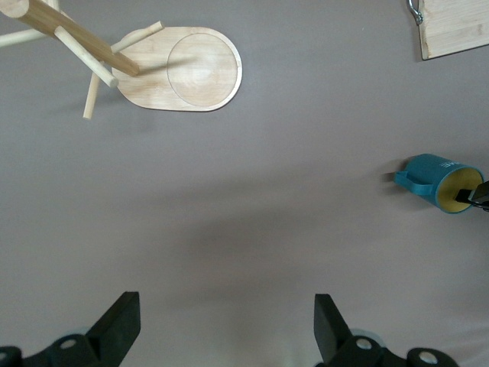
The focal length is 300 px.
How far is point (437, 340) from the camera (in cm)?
66.7
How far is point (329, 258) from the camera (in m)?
0.605
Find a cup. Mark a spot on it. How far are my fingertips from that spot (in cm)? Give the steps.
Where the fingertips would meet: pixel (228, 298), depth ≈ 16.4 cm
Cup: pixel (433, 177), depth ≈ 47.8 cm
Forward = object depth - fingertip depth = 47.8 - 16.4 = 31.4 cm
Right of the fingertips ≈ 31.4 cm
Down from the fingertips ≈ -7.7 cm
Total distance = √(forward² + right² + down²) = √(31.4² + 31.4² + (-7.7)²) = 45.1 cm
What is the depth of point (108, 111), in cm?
51.5
